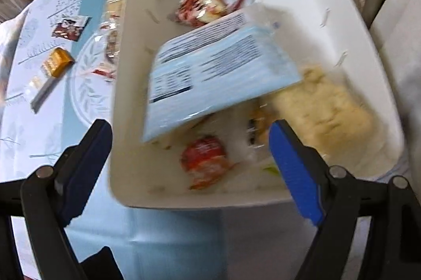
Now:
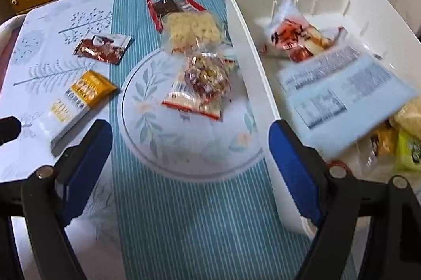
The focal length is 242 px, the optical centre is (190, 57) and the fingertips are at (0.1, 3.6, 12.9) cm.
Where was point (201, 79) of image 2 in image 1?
[111, 52]
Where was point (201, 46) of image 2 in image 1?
[118, 23]
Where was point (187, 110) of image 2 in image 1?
[108, 76]
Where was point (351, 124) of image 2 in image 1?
[185, 106]
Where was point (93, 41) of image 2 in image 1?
[62, 24]
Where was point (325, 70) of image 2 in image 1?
[198, 42]
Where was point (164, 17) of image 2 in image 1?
out of view
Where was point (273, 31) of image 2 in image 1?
[182, 0]
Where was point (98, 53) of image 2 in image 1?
[65, 33]
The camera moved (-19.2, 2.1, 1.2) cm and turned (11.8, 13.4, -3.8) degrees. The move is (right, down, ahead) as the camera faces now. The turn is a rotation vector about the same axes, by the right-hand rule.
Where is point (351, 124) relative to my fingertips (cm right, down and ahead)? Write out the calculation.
Same point in image 1: (185, 106)
Lens distortion: too large to triangulate
Depth ≈ 16.9 cm
Right of the camera ≈ 13.8 cm
Down from the camera ≈ 5.8 cm
Offset = (right, down, depth) - fingertips = (13.8, 5.8, 16.9) - (0.1, 3.6, 12.9) = (13.7, 2.2, 4.0) cm
Would closing now pinch that exact spot? no
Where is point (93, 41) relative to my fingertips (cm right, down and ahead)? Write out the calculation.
Same point in image 1: (62, 24)
Lens distortion: too large to triangulate
Depth ≈ 34.7 cm
Right of the camera ≈ -14.7 cm
Down from the camera ≈ -2.4 cm
Offset = (right, down, depth) - fingertips = (-14.7, -2.4, 34.7) - (0.1, 3.6, 12.9) = (-14.8, -6.0, 21.8) cm
Would closing now pinch that exact spot? no
